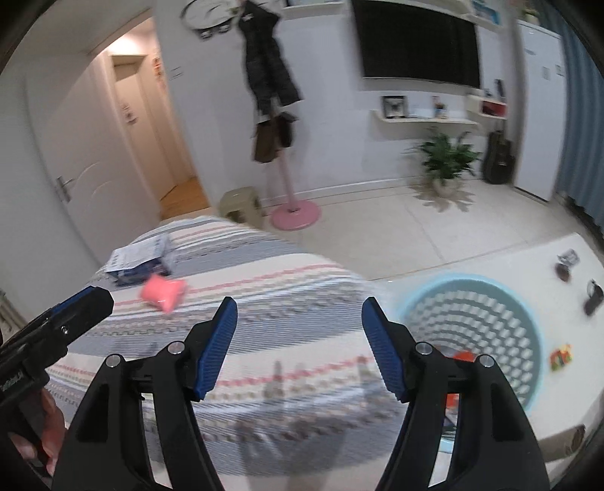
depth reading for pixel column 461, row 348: 35.2 cm
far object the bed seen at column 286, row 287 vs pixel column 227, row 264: Pixel column 227, row 264
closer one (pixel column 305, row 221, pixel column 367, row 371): Pixel column 367, row 371
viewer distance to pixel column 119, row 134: 149.1 cm
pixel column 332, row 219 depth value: 157.1 cm
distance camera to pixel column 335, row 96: 132.5 cm
